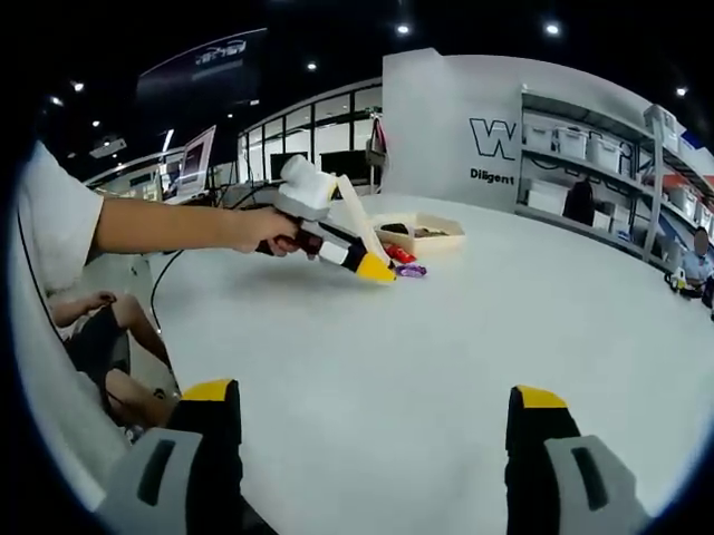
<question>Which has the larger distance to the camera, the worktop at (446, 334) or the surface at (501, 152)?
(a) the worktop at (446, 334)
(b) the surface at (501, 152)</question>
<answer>b</answer>
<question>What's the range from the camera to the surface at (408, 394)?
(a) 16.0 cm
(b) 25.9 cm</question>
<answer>a</answer>
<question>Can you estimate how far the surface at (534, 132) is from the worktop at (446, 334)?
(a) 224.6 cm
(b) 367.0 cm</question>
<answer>a</answer>
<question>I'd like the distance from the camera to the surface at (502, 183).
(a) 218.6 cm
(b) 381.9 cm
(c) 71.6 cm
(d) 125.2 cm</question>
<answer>a</answer>
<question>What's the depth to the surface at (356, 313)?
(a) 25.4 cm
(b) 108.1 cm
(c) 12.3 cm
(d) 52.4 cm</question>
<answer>a</answer>
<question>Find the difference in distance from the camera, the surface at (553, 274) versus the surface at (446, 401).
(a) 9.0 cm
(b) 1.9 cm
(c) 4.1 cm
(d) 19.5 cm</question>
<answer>d</answer>
